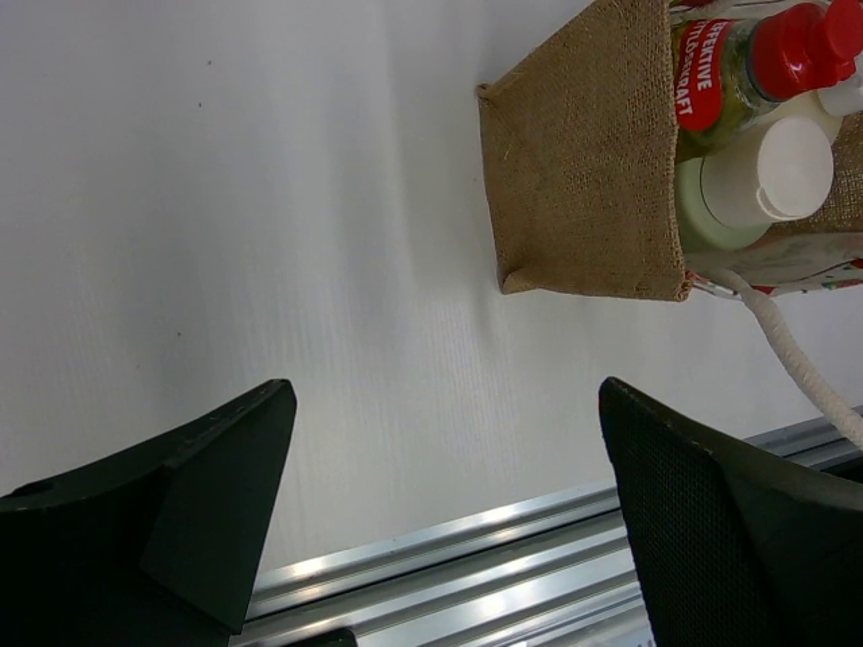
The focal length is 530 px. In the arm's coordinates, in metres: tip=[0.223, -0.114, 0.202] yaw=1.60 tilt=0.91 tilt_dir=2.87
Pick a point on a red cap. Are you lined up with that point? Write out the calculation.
Red cap: at (807, 46)
Going straight down, the gripper lands at: (338, 351)
Error right in the image: about 0.128 m
Error up in the image: about 0.112 m
Image right, in the arm's axes = (cos(yaw), sin(yaw)) = (cos(1.60), sin(1.60)) = (-0.029, 1.000)
Image up, in the arm's axes = (-sin(yaw), cos(yaw)) = (-1.000, -0.029)
Move = error right * image right + error up * image up = 0.128 * (-0.029, 1.000) + 0.112 * (-1.000, -0.029) = (-0.116, 0.125) m
Goal = tip + move = (0.223, -0.114) + (-0.116, 0.125) = (0.107, 0.011) m
Length of the move = sqrt((-0.116)^2 + 0.125^2) = 0.171 m
Lined up (within 0.02 m)? 0.171 >= 0.02, so no
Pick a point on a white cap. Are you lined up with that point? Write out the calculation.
White cap: at (771, 175)
Going straight down, the gripper lands at: (338, 351)
Error right in the image: about 0.171 m
Error up in the image: about 0.083 m
Image right, in the arm's axes = (cos(yaw), sin(yaw)) = (cos(1.60), sin(1.60)) = (-0.029, 1.000)
Image up, in the arm's axes = (-sin(yaw), cos(yaw)) = (-1.000, -0.029)
Move = error right * image right + error up * image up = 0.171 * (-0.029, 1.000) + 0.083 * (-1.000, -0.029) = (-0.088, 0.169) m
Goal = tip + move = (0.223, -0.114) + (-0.088, 0.169) = (0.135, 0.055) m
Length of the move = sqrt((-0.088)^2 + 0.169^2) = 0.191 m
Lined up (within 0.02 m)? 0.191 >= 0.02, so no
